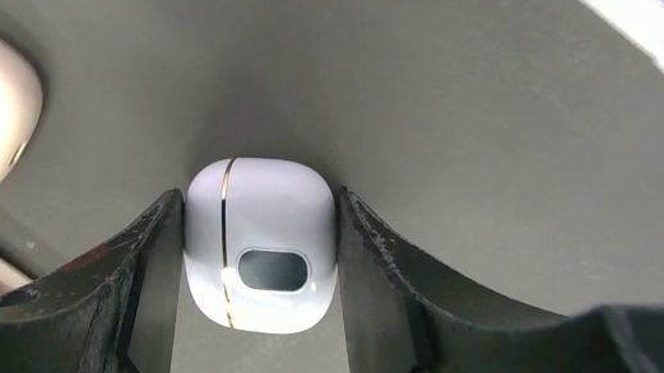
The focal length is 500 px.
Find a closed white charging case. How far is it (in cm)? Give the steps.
Pixel: (258, 243)
Opposite edges: (260, 158), (260, 332)
Size in pixels = 332 - 158 = 174 px
Real size: about 5.1 cm
Distance from the camera = focal length * real size / size in pixels = 500 * 5.1 / 174 = 14.7 cm
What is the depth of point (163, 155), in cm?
15.9
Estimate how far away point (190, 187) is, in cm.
14.6
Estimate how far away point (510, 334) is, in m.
0.04
